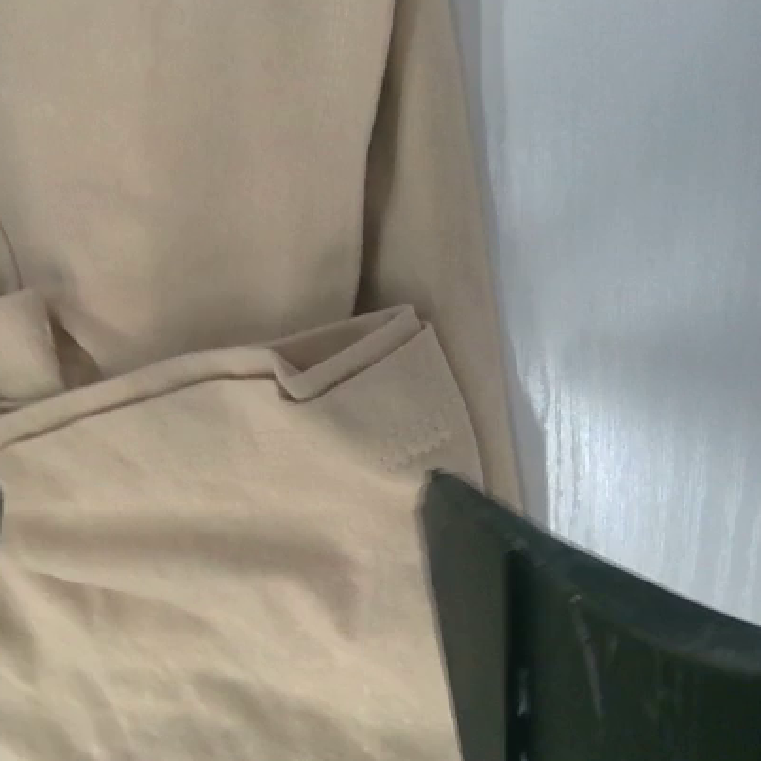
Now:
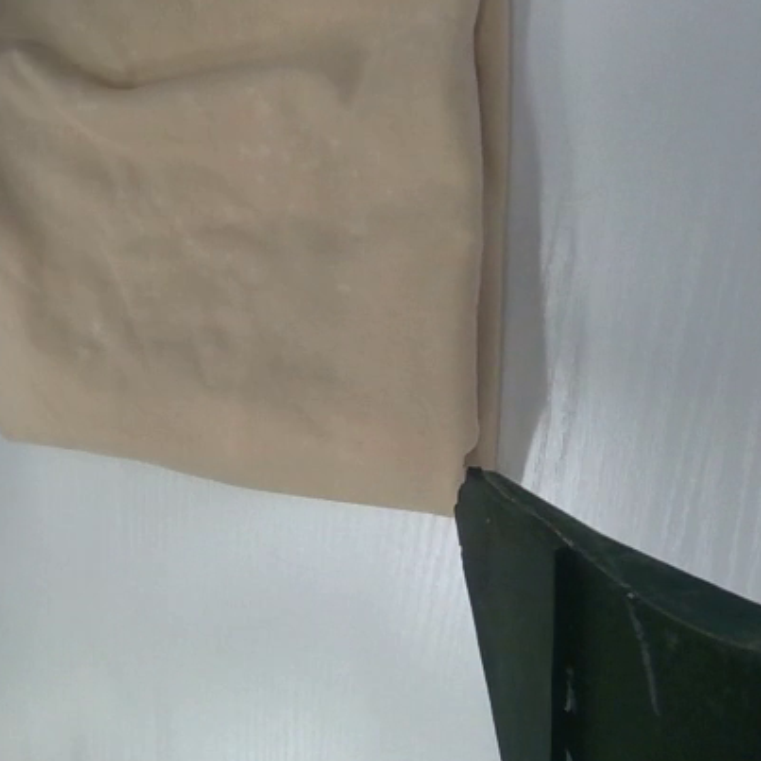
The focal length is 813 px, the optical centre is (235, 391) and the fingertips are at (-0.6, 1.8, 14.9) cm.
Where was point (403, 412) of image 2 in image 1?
out of view
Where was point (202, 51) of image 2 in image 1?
[161, 509]
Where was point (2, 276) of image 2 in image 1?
out of view
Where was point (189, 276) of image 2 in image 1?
[188, 725]
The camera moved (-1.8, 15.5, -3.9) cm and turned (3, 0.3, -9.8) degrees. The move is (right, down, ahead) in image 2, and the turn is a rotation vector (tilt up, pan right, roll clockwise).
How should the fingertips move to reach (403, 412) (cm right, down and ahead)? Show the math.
In image 1: out of view, so can't triangulate
Depth ~ 24.4 cm
Right of the camera = (x - centre x) * depth / focal length = (403 - 235) * 24.4 / 813 = 5.0 cm
Down from the camera = (y - centre y) * depth / focal length = (412 - 391) * 24.4 / 813 = 0.6 cm
Offset = (right, down, depth) - fingertips = (5.0, 0.6, 24.4) - (-0.6, 1.8, 14.9) = (5.6, -1.2, 9.5) cm
Between the fingers? no
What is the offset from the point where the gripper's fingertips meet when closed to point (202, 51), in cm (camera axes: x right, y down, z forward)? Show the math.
In image 1: (161, 509)
Lens distortion: small
Corrected for the turn = (161, 509) rotated by (-3, -0.3, 9.8) degrees = (133, 538)
Disparity in y = 538 - 51 = 487 px
Pixels from centre = 538 - 391 = 147 px
Depth = (focal length * move down - pixels from centre * move ahead) / disparity = (813 * 15.5 - 147 * (-3.9)) / 487 = (12601.5 - (-573.3)) / 487 = 13174.8 / 487 = 27.1 cm
Right of the camera = (x - centre x) * depth / focal length = (202 - 235) * 27.1 / 813 = -1.1 cm
Down from the camera = (y - centre y) * depth / focal length = (51 - 391) * 27.1 / 813 = -11.3 cm
Offset = (right, down, depth) - fingertips = (-1.1, -11.3, 27.1) - (-0.6, 1.8, 14.9) = (-0.5, -13.1, 12.2) cm
Between the fingers? no
